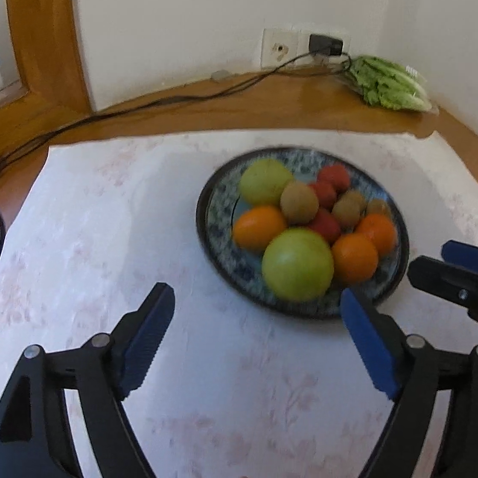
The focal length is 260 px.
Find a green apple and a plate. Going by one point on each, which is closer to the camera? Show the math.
Green apple: at (296, 260), depth ≈ 13.8 cm
Plate: at (220, 204), depth ≈ 20.6 cm
Depths: 13.8 < 20.6
Closer: green apple
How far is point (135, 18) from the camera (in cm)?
28.3
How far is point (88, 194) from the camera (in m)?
0.22
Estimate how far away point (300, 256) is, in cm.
13.9
